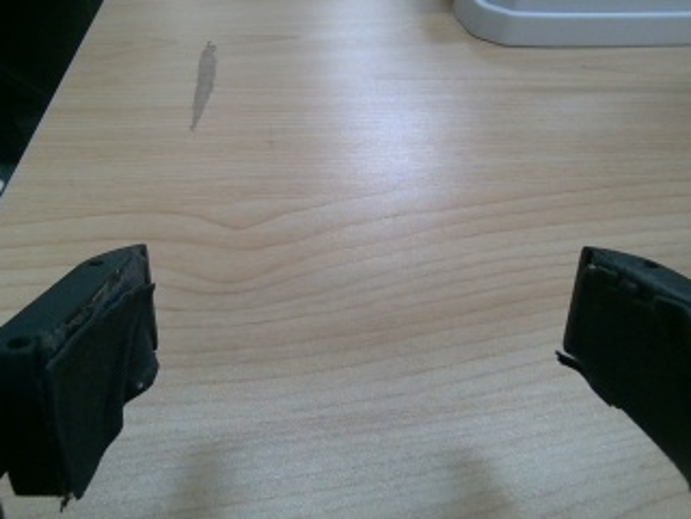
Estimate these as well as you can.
The scene depth at pixel x=651, y=485 is 11.8 cm.
Seen from the camera, pixel x=9, y=264 lies at a depth of 14.7 cm.
Pixel x=432, y=321 lies at roughly 14.5 cm from the camera.
When pixel x=536, y=461 and pixel x=670, y=167 are compared by camera distance, the farther is pixel x=670, y=167.
The image puts pixel x=331, y=500 at a depth of 10.8 cm.
